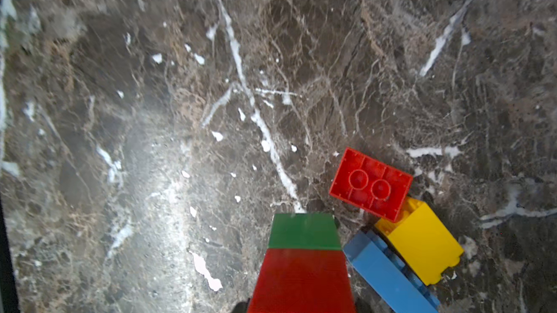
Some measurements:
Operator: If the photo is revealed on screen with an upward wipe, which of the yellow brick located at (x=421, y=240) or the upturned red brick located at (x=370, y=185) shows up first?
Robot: The yellow brick
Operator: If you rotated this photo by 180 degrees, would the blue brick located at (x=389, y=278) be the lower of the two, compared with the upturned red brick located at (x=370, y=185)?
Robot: No
